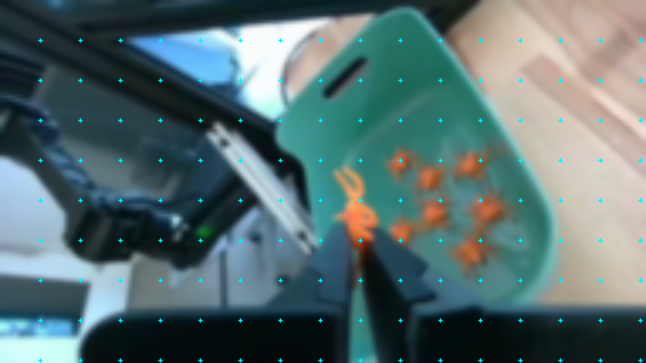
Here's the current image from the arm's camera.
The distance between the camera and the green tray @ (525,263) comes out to 18.4cm.
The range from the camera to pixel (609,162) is 17.6cm.
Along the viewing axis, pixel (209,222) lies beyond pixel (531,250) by 28.2cm.
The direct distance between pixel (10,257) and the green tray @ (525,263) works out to 384.5cm.
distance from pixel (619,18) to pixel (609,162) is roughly 9.3cm
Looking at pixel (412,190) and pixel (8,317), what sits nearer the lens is pixel (412,190).
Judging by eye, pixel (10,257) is 274.5cm from the camera.
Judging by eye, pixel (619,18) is 19.6cm from the camera.
